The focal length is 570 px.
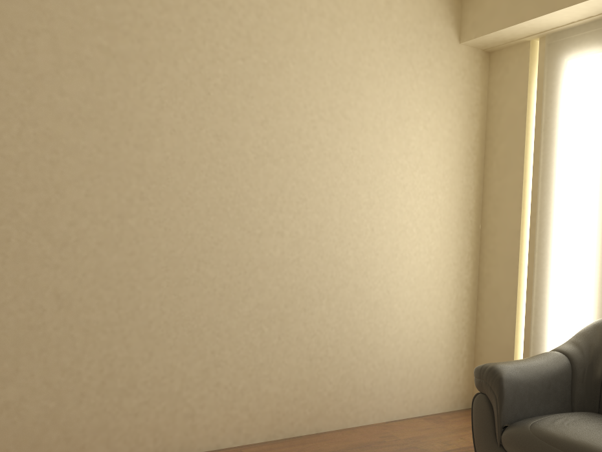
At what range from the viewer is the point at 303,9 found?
3415 mm

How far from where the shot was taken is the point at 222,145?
318 centimetres

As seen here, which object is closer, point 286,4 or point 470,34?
point 286,4

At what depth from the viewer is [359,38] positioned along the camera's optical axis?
143 inches

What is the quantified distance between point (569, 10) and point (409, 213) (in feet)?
4.98

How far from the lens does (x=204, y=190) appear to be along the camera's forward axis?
3134 mm

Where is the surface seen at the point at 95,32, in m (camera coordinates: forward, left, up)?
(2.83, 1.01, 0.96)

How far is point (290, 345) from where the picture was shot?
3432 millimetres

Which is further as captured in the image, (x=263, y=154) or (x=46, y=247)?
(x=263, y=154)

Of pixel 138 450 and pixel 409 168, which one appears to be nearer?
pixel 138 450

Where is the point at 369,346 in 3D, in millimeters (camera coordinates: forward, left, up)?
(3727, -444, -785)

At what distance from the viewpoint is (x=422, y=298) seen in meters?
3.94

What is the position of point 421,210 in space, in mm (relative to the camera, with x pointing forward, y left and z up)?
(3918, -817, 108)

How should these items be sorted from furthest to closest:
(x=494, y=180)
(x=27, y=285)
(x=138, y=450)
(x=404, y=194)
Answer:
(x=494, y=180)
(x=404, y=194)
(x=138, y=450)
(x=27, y=285)

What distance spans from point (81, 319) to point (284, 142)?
148cm

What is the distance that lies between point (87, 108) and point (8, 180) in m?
0.51

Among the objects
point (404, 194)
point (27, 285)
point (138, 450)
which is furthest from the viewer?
point (404, 194)

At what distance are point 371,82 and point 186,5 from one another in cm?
126

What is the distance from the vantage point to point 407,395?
3899mm

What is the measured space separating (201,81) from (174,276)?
1059 mm

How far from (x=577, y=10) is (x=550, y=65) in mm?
431

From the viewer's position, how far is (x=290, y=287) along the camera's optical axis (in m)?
3.42

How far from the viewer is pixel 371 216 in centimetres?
371
